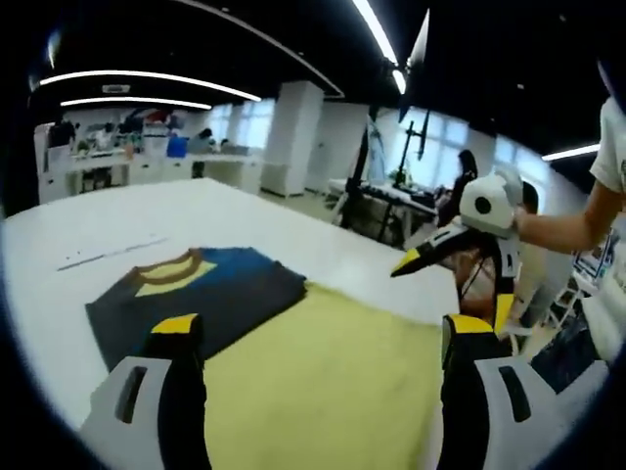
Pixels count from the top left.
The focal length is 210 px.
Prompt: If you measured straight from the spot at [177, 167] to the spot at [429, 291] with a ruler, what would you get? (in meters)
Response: 2.46

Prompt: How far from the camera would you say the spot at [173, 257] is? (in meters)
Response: 0.30

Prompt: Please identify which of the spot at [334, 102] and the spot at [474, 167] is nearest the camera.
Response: spot at [474, 167]

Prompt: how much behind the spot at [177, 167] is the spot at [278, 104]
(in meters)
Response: 2.25

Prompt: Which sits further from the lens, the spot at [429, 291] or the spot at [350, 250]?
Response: spot at [350, 250]

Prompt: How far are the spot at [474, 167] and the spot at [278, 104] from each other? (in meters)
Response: 4.19

